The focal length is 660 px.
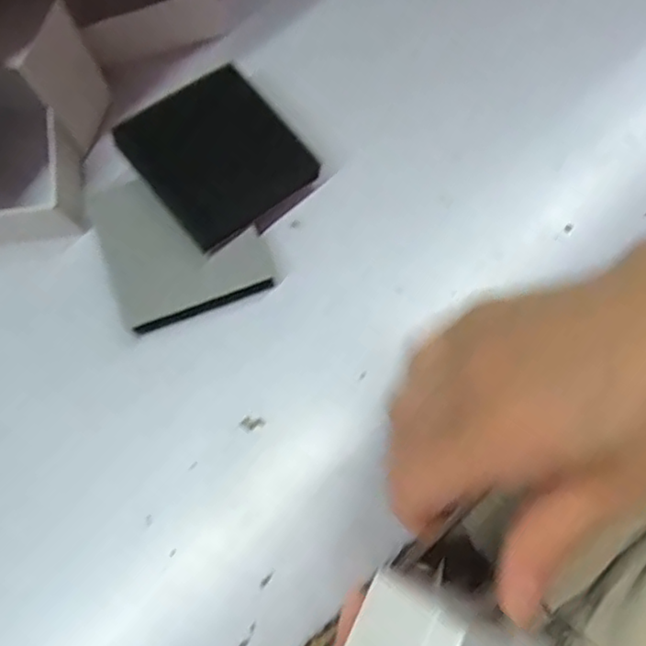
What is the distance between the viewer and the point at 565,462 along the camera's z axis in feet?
0.618

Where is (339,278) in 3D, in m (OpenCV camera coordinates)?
(0.008, -0.020, 0.297)

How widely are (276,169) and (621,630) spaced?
0.249 meters

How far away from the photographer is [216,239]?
10.97 inches

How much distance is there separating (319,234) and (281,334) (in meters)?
0.050

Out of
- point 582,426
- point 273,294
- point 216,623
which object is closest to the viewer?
point 582,426

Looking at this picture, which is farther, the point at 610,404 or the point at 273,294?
the point at 273,294

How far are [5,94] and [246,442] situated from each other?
17.1 centimetres

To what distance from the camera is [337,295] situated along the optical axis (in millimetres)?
295

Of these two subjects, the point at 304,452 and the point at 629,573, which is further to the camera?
the point at 629,573

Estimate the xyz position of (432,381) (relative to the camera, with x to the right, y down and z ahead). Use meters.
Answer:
(0.035, 0.019, 0.212)

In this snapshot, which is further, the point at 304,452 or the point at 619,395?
the point at 304,452

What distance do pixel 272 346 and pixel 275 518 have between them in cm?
7.2

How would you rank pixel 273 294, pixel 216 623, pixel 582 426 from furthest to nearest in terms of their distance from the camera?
pixel 273 294 > pixel 216 623 > pixel 582 426

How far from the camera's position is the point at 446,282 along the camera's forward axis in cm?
29.5

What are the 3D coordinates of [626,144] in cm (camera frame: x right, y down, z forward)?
(14.1, -8.3, 30.8)

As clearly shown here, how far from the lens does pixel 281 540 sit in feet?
0.878

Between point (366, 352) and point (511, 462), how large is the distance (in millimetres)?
103

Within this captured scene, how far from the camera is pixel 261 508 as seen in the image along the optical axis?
271mm

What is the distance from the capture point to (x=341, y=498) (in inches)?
10.54

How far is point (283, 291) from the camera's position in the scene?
0.956 ft

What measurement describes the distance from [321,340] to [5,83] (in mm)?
164

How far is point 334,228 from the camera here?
0.303m
